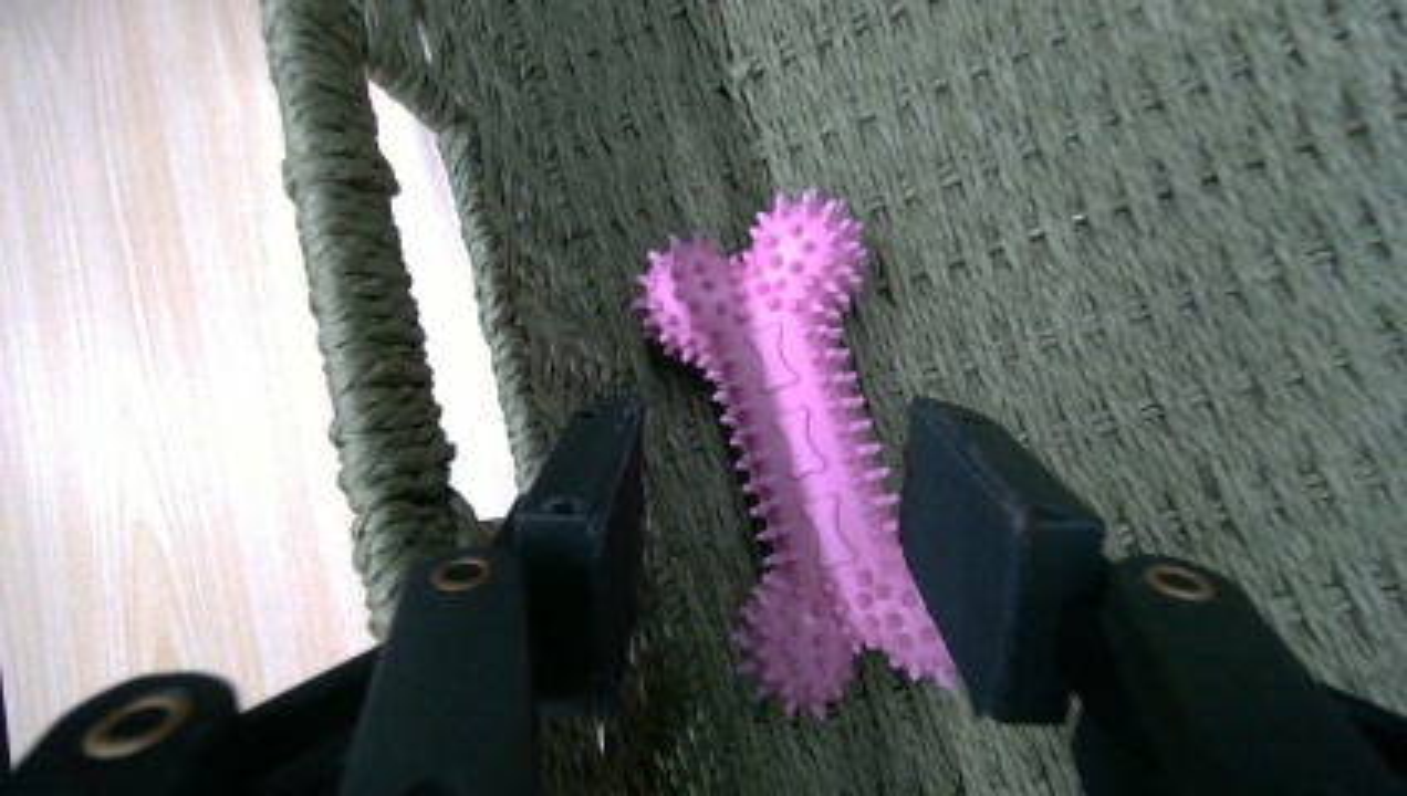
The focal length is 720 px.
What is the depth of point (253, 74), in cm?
25.5
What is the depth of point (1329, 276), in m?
0.168
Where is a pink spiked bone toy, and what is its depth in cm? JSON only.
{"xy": [744, 310], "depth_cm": 16.9}
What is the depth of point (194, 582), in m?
0.238
